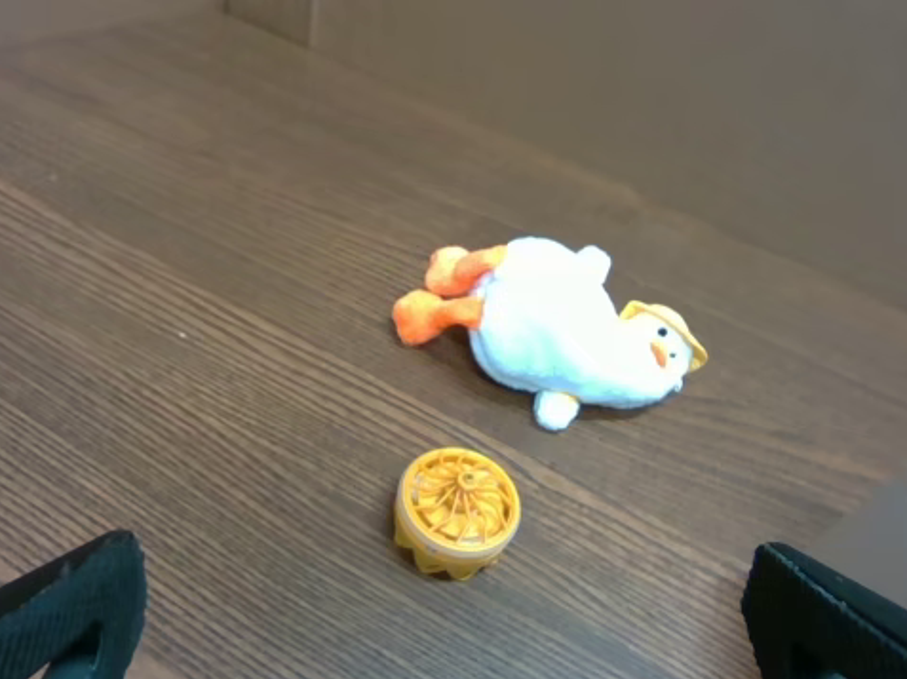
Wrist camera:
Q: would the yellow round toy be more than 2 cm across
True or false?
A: True
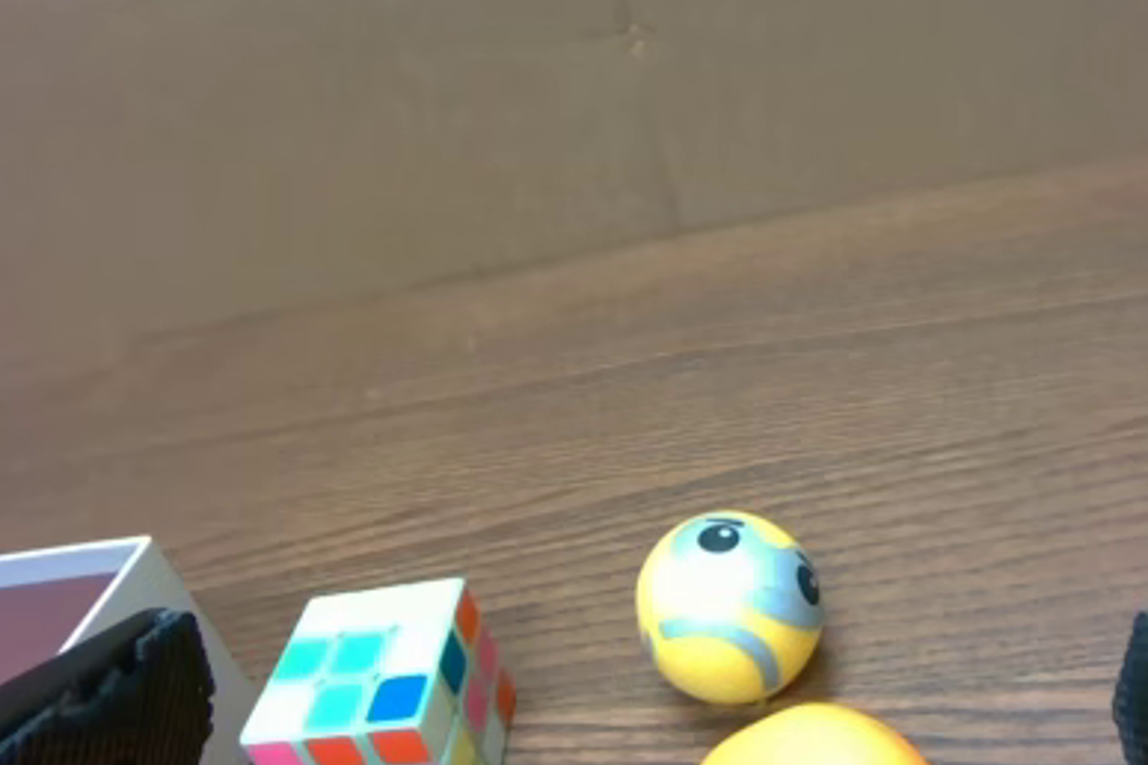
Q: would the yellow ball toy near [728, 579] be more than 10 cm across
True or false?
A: False
